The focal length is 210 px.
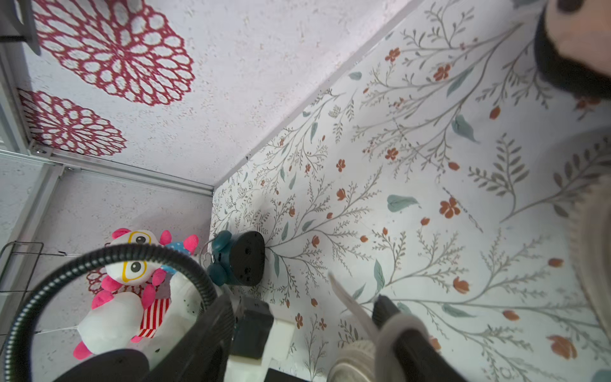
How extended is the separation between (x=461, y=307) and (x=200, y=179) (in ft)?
2.36

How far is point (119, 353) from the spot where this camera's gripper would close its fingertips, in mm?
132

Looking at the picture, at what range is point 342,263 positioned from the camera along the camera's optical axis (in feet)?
0.88

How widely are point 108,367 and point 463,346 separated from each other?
0.24 m

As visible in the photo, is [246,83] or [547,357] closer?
[547,357]

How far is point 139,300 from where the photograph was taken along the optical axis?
49.8 centimetres

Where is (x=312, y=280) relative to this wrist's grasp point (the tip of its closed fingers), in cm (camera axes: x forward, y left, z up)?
(20.5, -1.3, -7.2)

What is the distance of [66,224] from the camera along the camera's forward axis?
1.678 feet

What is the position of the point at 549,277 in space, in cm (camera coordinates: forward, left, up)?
(14.3, -16.5, -5.7)

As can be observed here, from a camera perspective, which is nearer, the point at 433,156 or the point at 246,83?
the point at 433,156

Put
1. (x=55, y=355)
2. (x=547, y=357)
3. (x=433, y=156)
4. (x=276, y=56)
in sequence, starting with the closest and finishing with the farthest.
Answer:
1. (x=547, y=357)
2. (x=433, y=156)
3. (x=276, y=56)
4. (x=55, y=355)

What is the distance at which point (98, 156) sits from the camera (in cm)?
56.1

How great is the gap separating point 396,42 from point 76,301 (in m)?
0.79

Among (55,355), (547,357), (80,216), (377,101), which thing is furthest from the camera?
(80,216)

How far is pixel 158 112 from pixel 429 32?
49.1 cm

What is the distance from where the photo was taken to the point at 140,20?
11.84 inches

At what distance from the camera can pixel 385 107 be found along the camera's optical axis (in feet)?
0.88

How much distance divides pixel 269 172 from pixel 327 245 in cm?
21.3

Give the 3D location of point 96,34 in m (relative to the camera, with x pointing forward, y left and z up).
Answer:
(0.311, 0.302, 0.208)

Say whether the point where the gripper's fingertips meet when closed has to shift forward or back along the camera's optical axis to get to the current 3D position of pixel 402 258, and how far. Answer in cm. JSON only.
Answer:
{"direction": "forward", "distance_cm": 12.1}

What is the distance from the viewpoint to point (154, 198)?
65.7 centimetres

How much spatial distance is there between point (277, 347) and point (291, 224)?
0.20m

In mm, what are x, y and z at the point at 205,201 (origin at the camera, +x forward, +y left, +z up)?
(763, 349, -49)

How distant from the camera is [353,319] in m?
0.24

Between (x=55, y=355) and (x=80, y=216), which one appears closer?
(x=55, y=355)

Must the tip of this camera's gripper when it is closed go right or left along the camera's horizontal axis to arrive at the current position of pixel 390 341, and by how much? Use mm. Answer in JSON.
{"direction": "right", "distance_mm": 32}

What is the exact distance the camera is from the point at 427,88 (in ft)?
0.76
